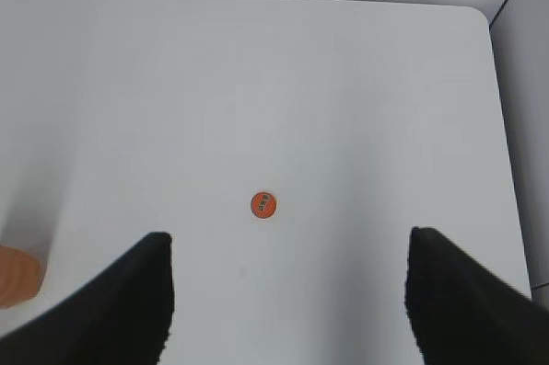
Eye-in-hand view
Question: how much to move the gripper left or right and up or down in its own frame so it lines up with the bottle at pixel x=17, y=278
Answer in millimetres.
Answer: Aligning the claw with the bottle at pixel x=17, y=278 in the tool frame takes 269 mm to the left and 212 mm down.

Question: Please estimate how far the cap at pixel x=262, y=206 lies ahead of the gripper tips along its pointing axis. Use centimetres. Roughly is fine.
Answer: 36 cm in the pointing direction.

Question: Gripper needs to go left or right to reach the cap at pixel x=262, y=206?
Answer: It's left for the cap at pixel x=262, y=206.

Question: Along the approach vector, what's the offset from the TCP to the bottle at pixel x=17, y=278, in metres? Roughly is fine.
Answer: Approximately 0.28 m.

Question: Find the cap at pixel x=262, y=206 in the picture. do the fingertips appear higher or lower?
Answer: In the picture, the fingertips appear lower than the cap at pixel x=262, y=206.

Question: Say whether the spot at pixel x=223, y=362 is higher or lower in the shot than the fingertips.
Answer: In the shot, the spot at pixel x=223, y=362 appears lower than the fingertips.

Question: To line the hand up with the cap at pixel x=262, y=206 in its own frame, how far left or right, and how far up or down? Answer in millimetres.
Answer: In the gripper frame, pointing the fingers straight at the cap at pixel x=262, y=206 calls for a shift of 28 mm to the left and 183 mm down.

